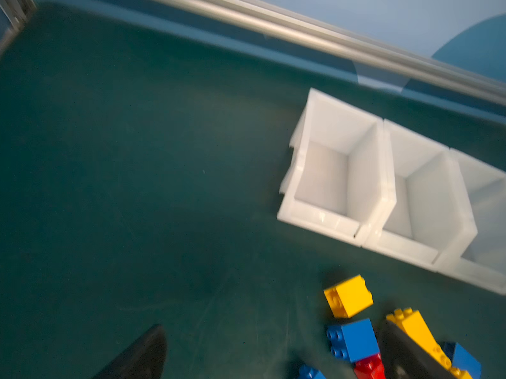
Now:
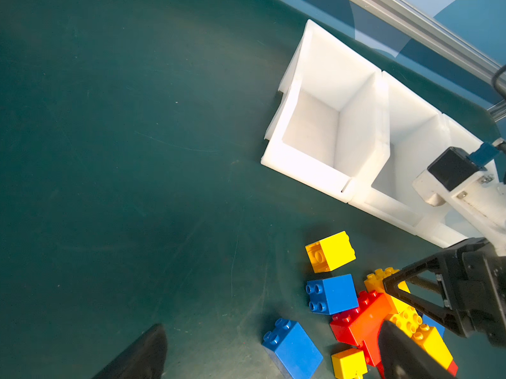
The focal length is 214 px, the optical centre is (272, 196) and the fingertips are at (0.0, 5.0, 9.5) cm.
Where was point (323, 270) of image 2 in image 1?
[342, 315]
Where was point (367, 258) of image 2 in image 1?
[386, 299]
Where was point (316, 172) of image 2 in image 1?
[328, 222]
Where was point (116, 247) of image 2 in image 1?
[159, 305]
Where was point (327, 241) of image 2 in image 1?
[343, 287]
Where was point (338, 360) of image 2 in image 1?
out of view
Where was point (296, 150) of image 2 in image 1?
[308, 205]
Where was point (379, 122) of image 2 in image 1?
[383, 170]
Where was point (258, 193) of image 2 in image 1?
[276, 244]
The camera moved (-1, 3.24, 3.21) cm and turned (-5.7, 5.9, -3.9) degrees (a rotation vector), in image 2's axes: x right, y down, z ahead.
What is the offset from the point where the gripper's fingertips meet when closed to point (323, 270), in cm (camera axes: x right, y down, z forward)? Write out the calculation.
Match in image 1: (342, 315)
Lens distortion: small, but non-square pixels can throw off triangulation
Depth ≈ 23.3 cm
Right of the camera ≈ 5.6 cm
Down from the camera ≈ 7.5 cm
From the fingertips = (right, down, depth) − fingertips = (5.6, 7.5, 23.3) − (0.0, 5.0, 9.5) = (5.6, 2.5, 13.8) cm
Between the fingers? no
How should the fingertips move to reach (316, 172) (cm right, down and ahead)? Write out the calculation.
Match in image 1: (328, 222)
Lens distortion: small, but non-square pixels can throw off triangulation
Depth ≈ 25.1 cm
Right of the camera ≈ 5.1 cm
Down from the camera ≈ -2.6 cm
From the fingertips = (right, down, depth) − fingertips = (5.1, -2.6, 25.1) − (0.0, 5.0, 9.5) = (5.1, -7.6, 15.6) cm
Between the fingers? no
